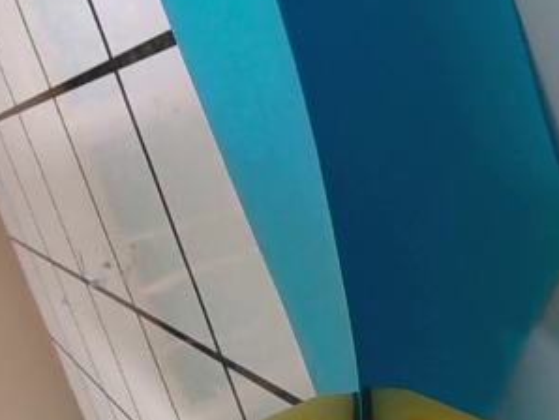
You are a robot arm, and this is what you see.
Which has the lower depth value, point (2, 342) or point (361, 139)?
I'd say point (361, 139).
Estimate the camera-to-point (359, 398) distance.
Approximately 86 millimetres.
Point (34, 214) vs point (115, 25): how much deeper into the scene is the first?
Around 295 millimetres deeper.
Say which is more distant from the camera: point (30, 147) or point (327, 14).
Looks like point (30, 147).
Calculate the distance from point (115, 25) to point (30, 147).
Roughly 218 millimetres in a straight line.
